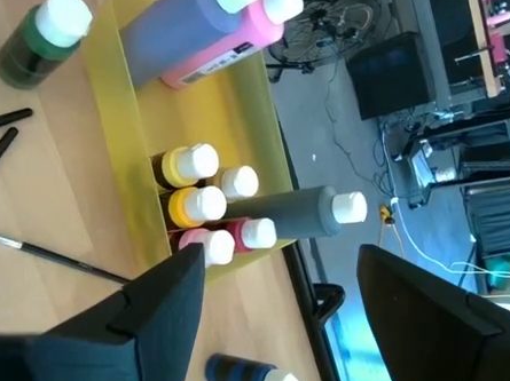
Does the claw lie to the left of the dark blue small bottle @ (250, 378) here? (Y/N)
N
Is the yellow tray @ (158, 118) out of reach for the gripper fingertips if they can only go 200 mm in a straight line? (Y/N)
Y
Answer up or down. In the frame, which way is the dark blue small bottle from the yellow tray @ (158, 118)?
down
